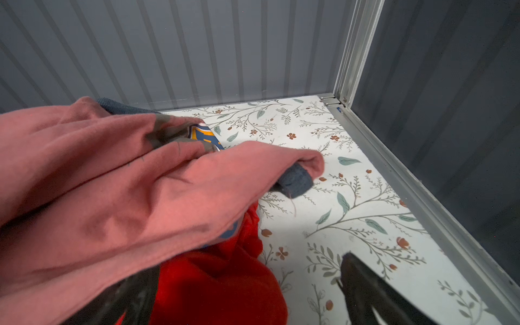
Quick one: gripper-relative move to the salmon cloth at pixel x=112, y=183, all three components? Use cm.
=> 8.4cm left; 2.4cm up; 3.4cm forward
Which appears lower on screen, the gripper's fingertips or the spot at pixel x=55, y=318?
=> the spot at pixel x=55, y=318
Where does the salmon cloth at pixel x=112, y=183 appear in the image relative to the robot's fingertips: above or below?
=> above
